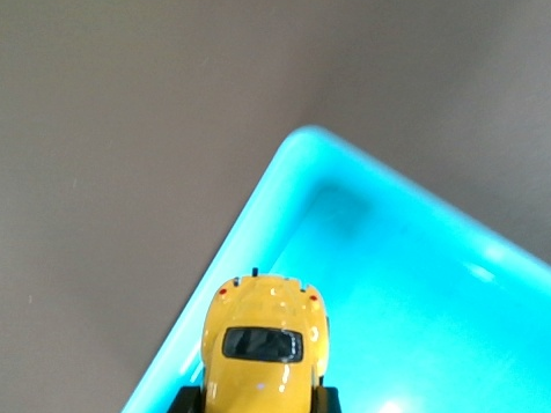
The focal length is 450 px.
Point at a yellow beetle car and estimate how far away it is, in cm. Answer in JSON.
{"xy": [265, 338], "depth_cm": 14.6}
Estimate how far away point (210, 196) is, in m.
0.321
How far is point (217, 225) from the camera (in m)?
0.320
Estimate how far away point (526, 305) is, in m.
0.283
